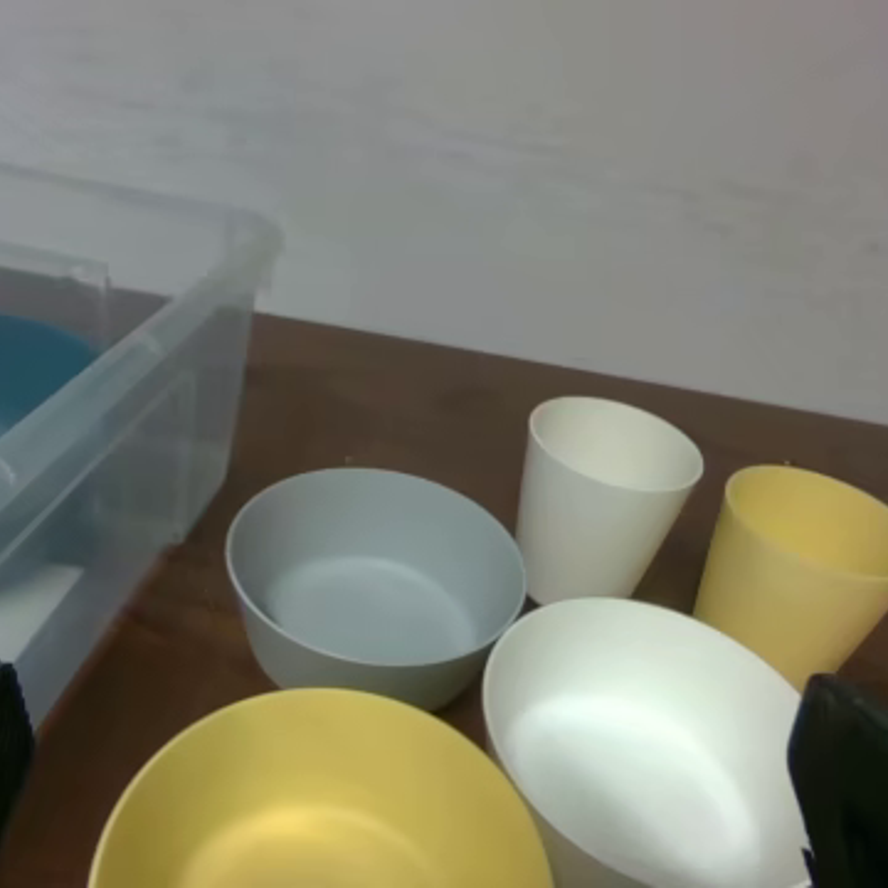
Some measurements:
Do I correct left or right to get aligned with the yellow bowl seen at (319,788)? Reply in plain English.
Horizontally, the yellow bowl seen at (319,788) is offset from the gripper to the left.

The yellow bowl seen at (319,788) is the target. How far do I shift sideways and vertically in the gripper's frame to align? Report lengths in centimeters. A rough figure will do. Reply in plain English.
The sideways and vertical offset from the gripper's axis to the yellow bowl seen at (319,788) is 3cm left and 14cm down.

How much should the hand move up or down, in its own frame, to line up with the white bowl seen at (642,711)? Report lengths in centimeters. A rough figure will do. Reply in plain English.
For the arm to point straight at the white bowl seen at (642,711), its up/down shift in the gripper's own frame is 16cm down.

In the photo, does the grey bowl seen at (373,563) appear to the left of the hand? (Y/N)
Y.

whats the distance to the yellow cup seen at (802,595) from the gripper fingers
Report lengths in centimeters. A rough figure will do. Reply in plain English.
Right now, the yellow cup seen at (802,595) is 26cm from the gripper tips.

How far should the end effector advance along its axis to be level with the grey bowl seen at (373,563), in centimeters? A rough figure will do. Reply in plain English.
Along the tool axis, the grey bowl seen at (373,563) sits beyond the tool tip by 25cm.

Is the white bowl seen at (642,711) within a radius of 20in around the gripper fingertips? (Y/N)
Y.

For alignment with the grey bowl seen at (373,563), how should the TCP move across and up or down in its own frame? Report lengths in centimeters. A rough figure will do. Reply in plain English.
To center the grey bowl seen at (373,563) on the tool axis, the gripper moves 1cm left and 14cm down.

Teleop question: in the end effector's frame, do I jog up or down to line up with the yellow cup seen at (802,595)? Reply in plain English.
In the tool frame, pointing straight at the yellow cup seen at (802,595) requires the gripper to move down.

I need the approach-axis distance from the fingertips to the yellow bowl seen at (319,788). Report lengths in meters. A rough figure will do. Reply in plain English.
The axial distance from the jaws to the yellow bowl seen at (319,788) is 0.12m.

